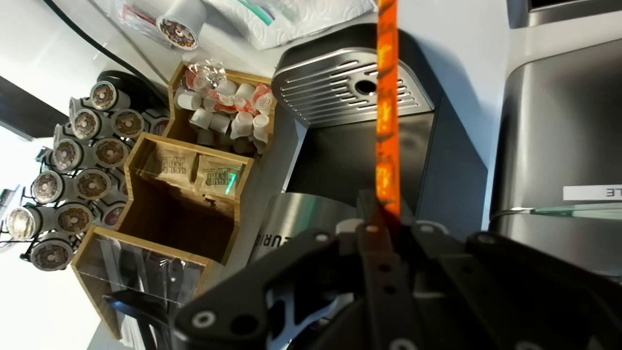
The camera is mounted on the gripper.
> Which is the more distant of the spot at (74, 286) and the spot at (399, 132)? Reply in plain English.
The spot at (74, 286), by depth.
> Which is the more distant of the spot at (207, 85) and the spot at (363, 236)? Reply in plain English.
The spot at (207, 85), by depth.
> Which is the more distant of the spot at (12, 224) and the spot at (75, 306)? Reply in plain English.
The spot at (75, 306), by depth.
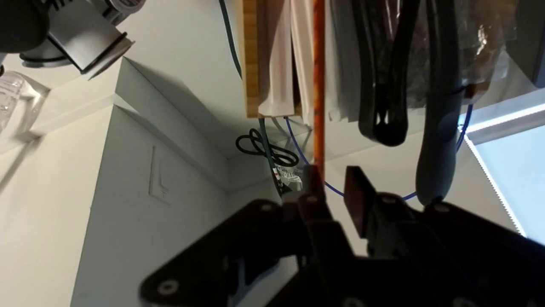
> Which is the more distant of the spot at (446, 145) and the spot at (325, 284)? Reply in plain English.
The spot at (446, 145), by depth.
> Which is the more distant of the spot at (265, 90) and the spot at (130, 293)? Reply in plain English.
The spot at (130, 293), by depth.
